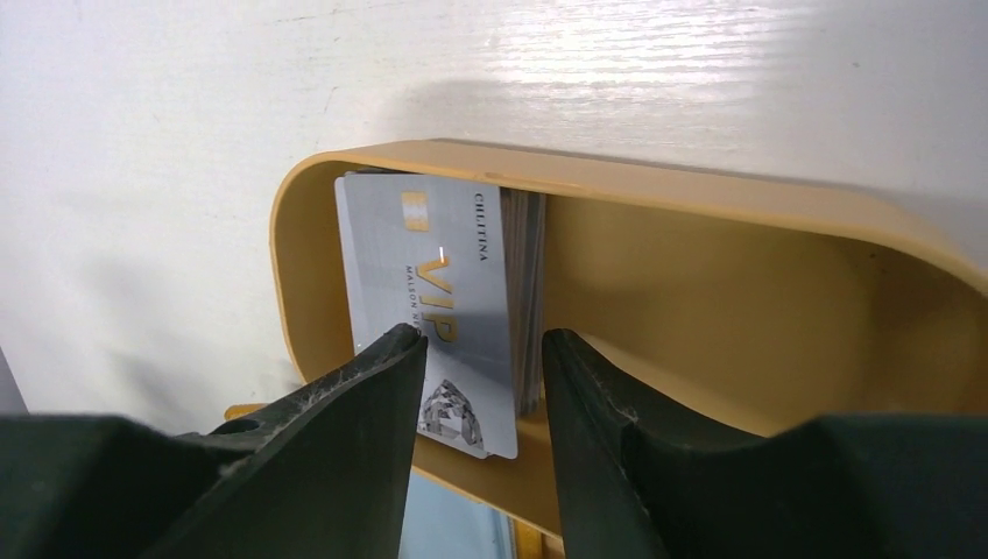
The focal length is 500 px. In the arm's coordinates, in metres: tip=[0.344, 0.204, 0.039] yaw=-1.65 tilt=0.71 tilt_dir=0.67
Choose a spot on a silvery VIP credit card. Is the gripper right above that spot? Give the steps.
Silvery VIP credit card: at (420, 220)
Going straight down, the gripper lands at: (481, 338)
Gap right in the image ≈ -0.016 m
Gap up in the image ≈ 0.035 m
Image right, in the arm's axes = (cos(yaw), sin(yaw)) = (cos(-1.65), sin(-1.65)) = (-0.079, -0.997)
Image up, in the arm's axes = (-sin(yaw), cos(yaw)) = (0.997, -0.079)
Move = gap right · image right + gap up · image up = -0.016 · (-0.079, -0.997) + 0.035 · (0.997, -0.079) = (0.036, 0.013) m
Target = tip + move = (0.344, 0.204) + (0.036, 0.013) = (0.380, 0.217) m
Length of the move = √(0.036² + 0.013²) = 0.038 m
Lined up (within 0.02 m)? 0.038 ≥ 0.02, so no
